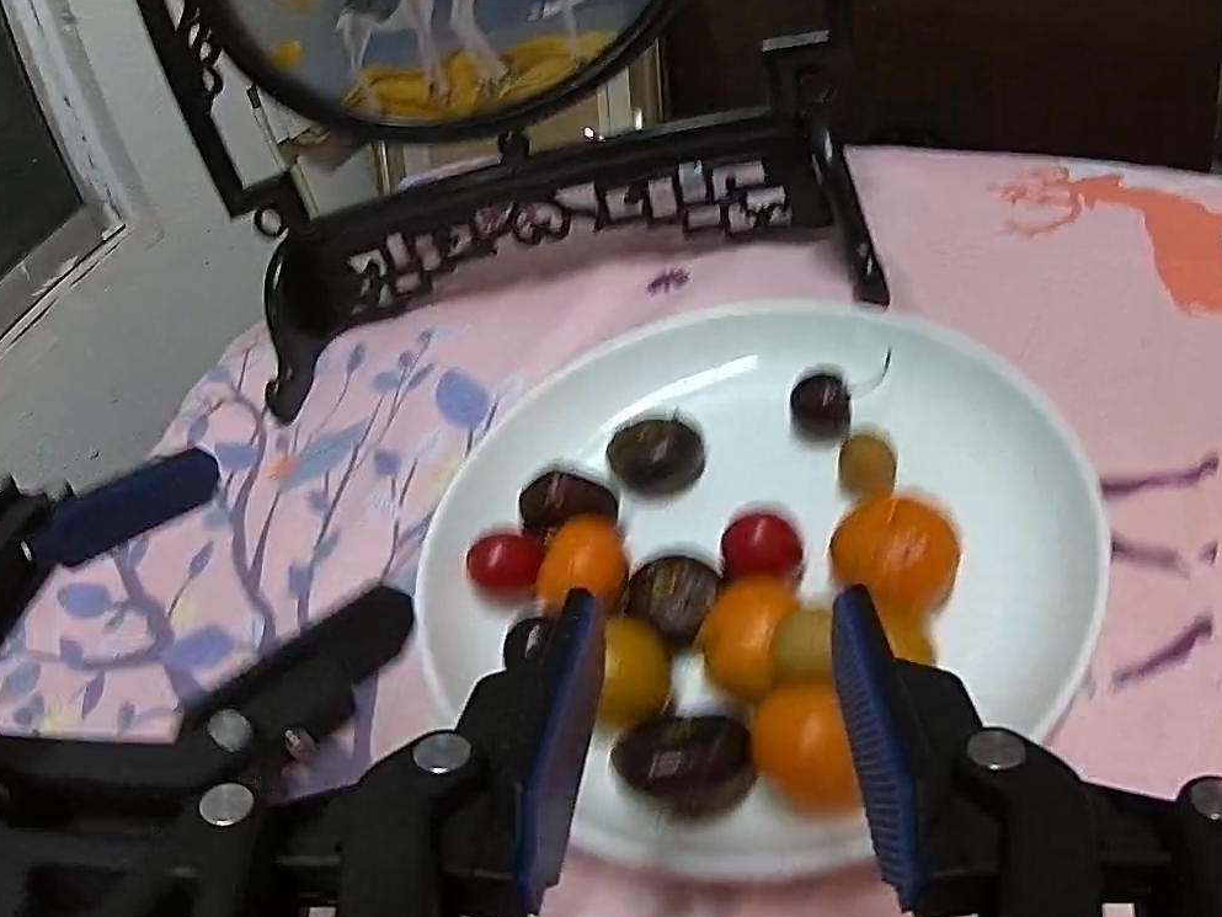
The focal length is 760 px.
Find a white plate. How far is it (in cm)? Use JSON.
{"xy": [993, 452], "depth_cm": 29.2}
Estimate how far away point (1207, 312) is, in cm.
35.3
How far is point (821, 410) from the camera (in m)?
0.315
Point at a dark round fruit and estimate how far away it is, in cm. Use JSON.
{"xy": [657, 454], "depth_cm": 31.0}
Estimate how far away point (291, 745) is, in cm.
10.3
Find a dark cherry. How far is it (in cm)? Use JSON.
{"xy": [817, 403], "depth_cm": 31.6}
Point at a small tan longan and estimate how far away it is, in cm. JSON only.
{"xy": [866, 460], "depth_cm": 29.3}
